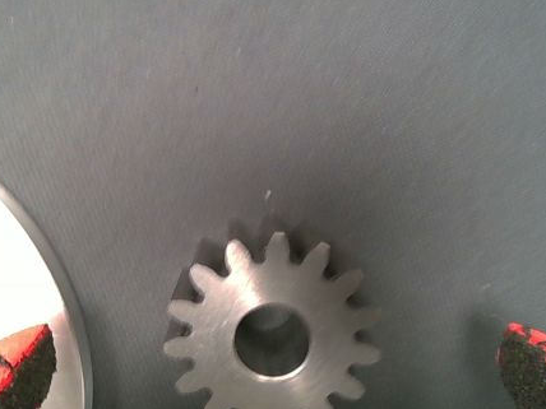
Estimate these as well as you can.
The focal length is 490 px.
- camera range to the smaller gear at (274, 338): 11.7 cm
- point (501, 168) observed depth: 12.2 cm
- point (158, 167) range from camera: 11.4 cm
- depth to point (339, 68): 11.5 cm
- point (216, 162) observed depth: 11.6 cm
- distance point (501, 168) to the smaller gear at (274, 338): 6.8 cm
